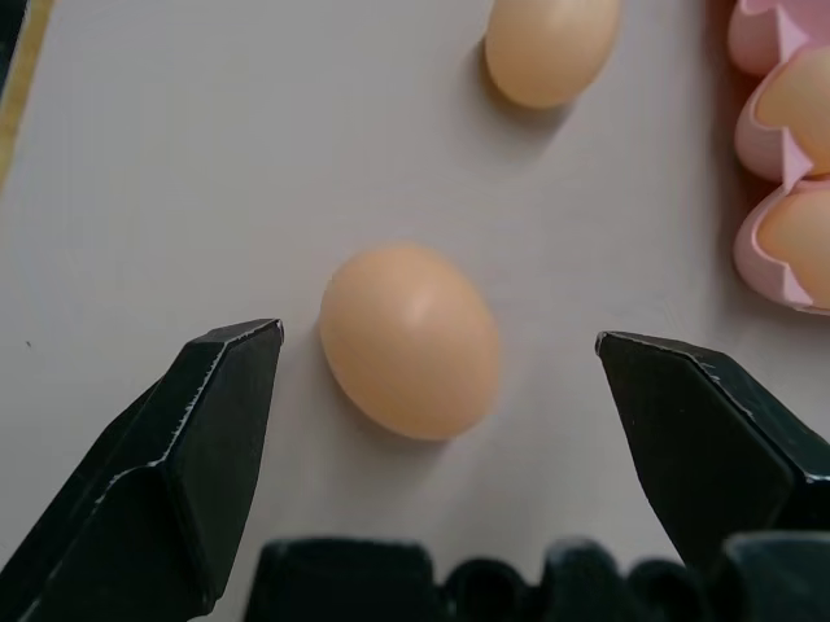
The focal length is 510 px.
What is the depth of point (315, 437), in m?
0.11
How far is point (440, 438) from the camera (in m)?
0.11
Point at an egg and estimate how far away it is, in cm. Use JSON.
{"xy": [407, 327], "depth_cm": 9.9}
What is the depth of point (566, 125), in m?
0.16
